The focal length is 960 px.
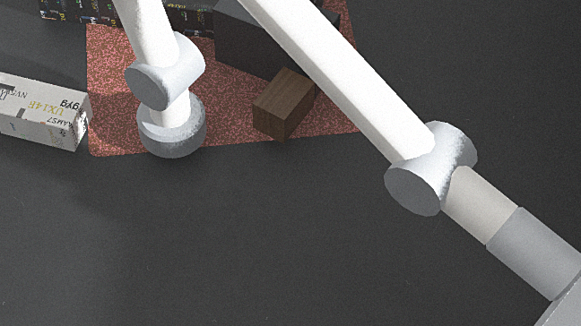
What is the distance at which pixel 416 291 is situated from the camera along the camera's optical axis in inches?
34.33

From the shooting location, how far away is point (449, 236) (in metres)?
0.905

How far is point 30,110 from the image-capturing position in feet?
3.051

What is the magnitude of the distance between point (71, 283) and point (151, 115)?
17.9 centimetres

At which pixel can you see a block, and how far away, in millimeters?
(283, 105), 938 millimeters

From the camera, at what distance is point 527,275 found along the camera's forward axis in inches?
28.72

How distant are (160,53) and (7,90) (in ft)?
0.640

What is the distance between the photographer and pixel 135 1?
31.65 inches

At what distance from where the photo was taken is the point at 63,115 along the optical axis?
0.927m

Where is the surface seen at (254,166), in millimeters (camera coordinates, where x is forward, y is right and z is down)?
(946, -36, 3)

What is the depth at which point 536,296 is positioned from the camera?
87.2 cm

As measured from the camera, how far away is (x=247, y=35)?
3.152 ft

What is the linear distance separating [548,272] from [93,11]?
0.565m

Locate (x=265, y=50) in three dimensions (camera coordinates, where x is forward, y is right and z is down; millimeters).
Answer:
(966, -25, -114)

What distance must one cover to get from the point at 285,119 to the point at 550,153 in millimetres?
268
